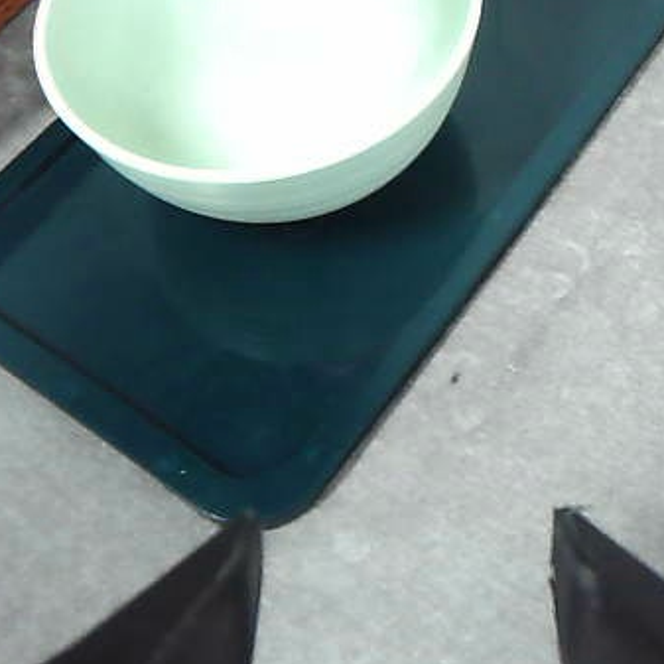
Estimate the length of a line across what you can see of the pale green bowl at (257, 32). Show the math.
Actual size ~ 12.8 cm
Edge pixels: (34, 39), (473, 39)
Apparent size = 473 - 34 = 439 px
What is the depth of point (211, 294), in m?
0.288
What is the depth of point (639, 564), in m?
0.107
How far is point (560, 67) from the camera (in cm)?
32.0
